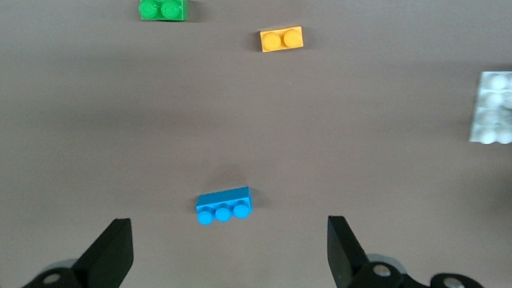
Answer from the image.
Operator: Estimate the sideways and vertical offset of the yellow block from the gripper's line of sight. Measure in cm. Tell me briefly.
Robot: Slide 6.3 centimeters right and 12.1 centimeters up.
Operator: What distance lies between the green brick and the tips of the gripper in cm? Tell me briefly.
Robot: Looks like 38.5 centimeters.
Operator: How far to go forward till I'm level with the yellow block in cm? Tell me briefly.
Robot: I'd say 33.7 centimeters.
